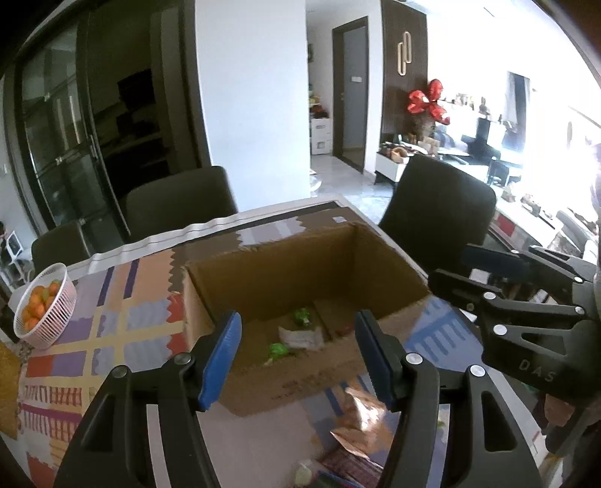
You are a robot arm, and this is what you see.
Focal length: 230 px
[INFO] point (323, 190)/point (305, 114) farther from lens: point (323, 190)
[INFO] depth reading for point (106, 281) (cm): 42.5
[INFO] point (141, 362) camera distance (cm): 28.6
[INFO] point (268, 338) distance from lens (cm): 32.6
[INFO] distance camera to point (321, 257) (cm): 30.9
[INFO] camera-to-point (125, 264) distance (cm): 47.4
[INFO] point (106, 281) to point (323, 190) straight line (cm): 224.7
